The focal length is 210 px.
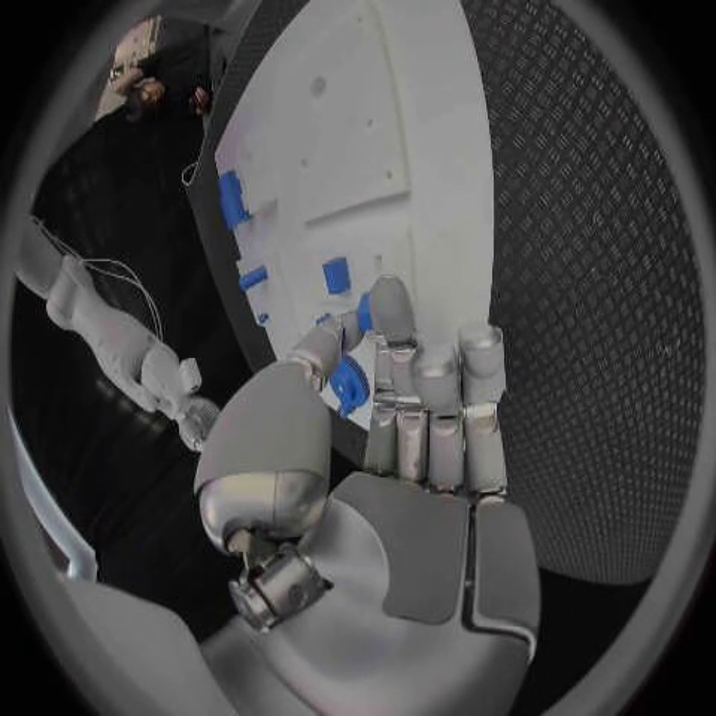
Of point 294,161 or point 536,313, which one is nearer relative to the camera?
point 536,313

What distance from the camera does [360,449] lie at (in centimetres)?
34.3

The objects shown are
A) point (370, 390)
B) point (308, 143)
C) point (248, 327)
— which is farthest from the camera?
point (248, 327)

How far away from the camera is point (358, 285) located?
0.524 ft

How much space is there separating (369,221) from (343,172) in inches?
1.37

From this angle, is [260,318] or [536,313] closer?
[536,313]

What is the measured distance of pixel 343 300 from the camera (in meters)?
0.18

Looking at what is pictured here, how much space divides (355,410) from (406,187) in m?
0.23

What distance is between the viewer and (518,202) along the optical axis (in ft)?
0.25

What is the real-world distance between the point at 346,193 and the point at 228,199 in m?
0.19

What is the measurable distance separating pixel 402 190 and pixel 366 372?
0.15 metres

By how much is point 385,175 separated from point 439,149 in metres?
0.04

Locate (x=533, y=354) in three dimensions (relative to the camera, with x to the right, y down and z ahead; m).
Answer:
(0.115, -0.002, 0.104)

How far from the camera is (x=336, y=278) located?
0.494 feet

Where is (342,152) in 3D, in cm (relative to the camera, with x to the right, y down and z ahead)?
(-1.3, -11.5, 11.3)

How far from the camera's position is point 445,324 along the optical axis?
5.35 inches

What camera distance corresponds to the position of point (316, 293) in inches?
8.17

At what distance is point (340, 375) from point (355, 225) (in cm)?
12.8

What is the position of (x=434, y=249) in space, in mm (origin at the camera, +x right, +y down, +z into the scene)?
(48, -56, 117)

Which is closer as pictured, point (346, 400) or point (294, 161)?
point (294, 161)

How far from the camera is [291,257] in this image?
21.0 centimetres

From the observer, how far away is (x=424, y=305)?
0.457 ft

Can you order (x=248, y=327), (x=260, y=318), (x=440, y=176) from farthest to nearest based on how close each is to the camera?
(x=248, y=327)
(x=260, y=318)
(x=440, y=176)
